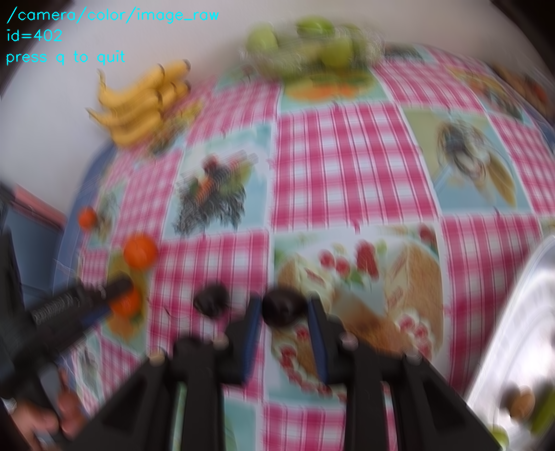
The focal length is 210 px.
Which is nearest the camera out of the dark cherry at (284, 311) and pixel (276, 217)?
dark cherry at (284, 311)
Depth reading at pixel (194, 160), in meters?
0.213
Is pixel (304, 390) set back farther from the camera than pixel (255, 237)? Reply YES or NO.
NO
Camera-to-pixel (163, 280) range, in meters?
0.176
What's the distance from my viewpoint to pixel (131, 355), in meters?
0.164
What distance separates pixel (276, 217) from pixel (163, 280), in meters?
0.120
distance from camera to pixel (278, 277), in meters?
0.143
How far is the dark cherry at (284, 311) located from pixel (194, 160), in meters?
0.191
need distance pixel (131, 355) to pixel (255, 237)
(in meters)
0.189
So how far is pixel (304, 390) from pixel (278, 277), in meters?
0.079
